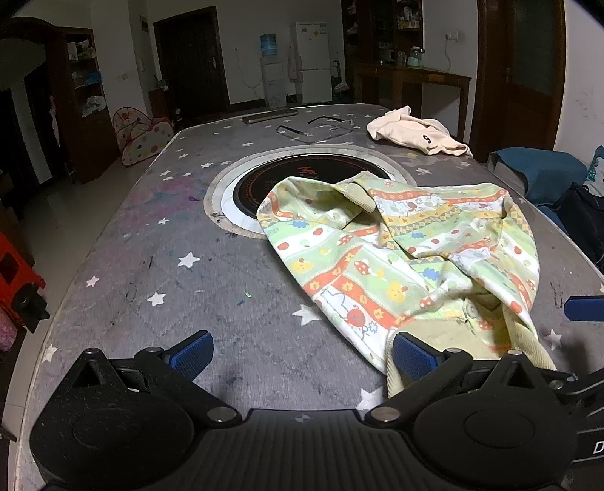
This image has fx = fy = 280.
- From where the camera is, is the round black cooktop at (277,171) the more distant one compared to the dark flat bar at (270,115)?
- Nope
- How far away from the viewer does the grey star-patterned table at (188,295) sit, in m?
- It's roughly 0.253 m from the lens.
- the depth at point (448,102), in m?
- Point (448,102) sits about 2.082 m away.
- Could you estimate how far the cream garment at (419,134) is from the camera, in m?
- I'd say 0.486 m.
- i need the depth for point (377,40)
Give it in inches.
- Around 125.9 in.
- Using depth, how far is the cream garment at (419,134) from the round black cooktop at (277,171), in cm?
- About 29.8 cm apart.
